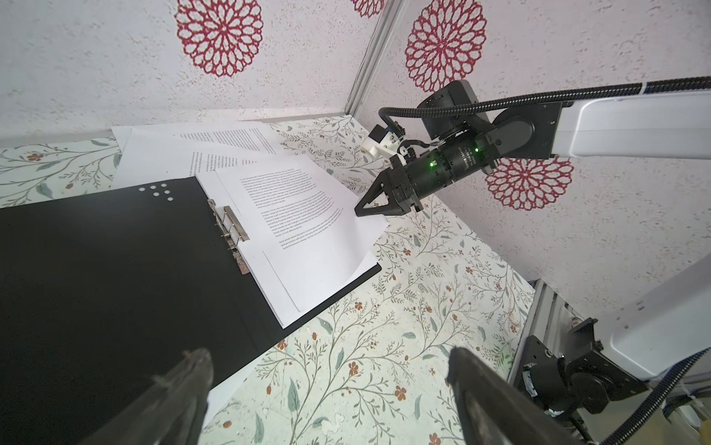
Input: For someone standing in front of the camera and facing it, is the metal spine clip to their right or left? Answer in JSON.
Output: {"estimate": "right"}
Input: Would nudging the camera leftward bring the metal spine clip closer to the middle of the view? Answer in JSON.
Output: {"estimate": "yes"}
